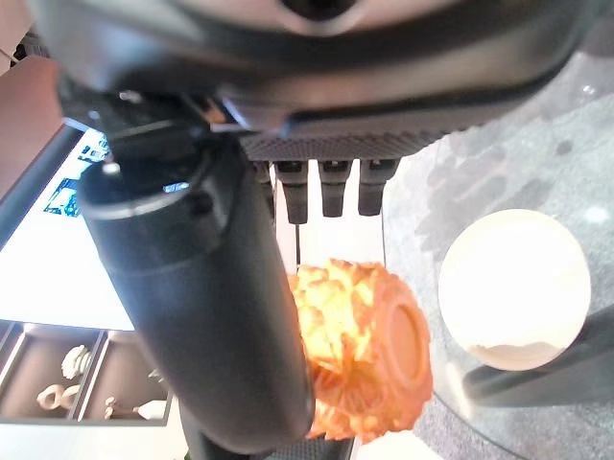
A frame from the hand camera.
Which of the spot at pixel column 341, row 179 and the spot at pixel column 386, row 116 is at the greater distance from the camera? the spot at pixel column 341, row 179
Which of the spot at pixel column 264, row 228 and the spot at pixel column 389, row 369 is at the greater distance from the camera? the spot at pixel column 389, row 369
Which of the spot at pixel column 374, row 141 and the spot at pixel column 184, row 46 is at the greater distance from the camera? the spot at pixel column 374, row 141
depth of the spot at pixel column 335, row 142 7.4 cm
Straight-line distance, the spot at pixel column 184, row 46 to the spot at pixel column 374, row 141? 4.8 cm
